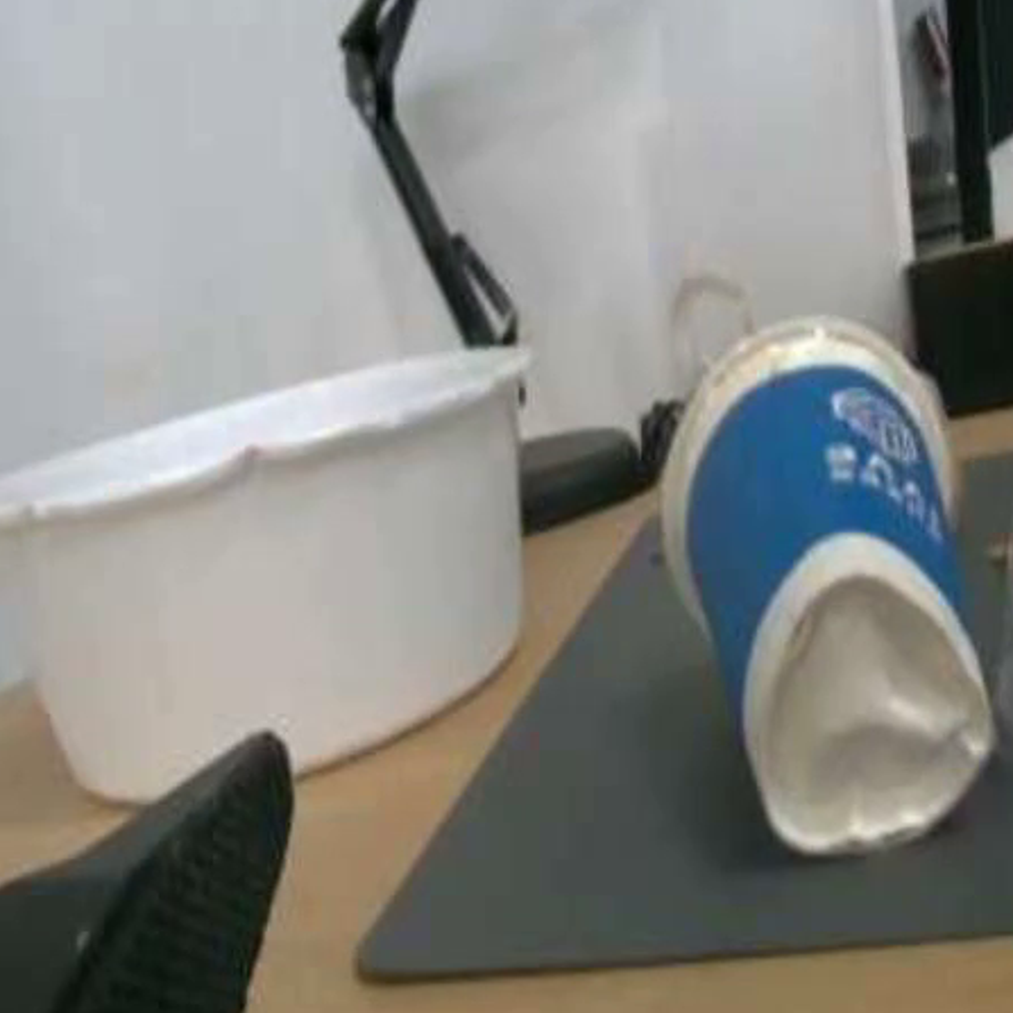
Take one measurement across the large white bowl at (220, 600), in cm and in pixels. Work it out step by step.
True size ≈ 18.4 cm
Edges: (30, 658), (518, 512)
Size in pixels = √((518 − 30)² + (658 − 512)²) = 509 px
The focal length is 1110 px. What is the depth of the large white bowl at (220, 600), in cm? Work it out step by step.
Depth = focal length × true size / size in pixels = 1110 × 18.4 / 509 = 40.1 cm
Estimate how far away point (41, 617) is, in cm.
38.4
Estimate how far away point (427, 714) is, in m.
0.424
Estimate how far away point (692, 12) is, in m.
0.798
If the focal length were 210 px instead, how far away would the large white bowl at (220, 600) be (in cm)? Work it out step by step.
Depth = focal length × true size / size in pixels = 210 × 18.4 / 509 = 7.6 cm
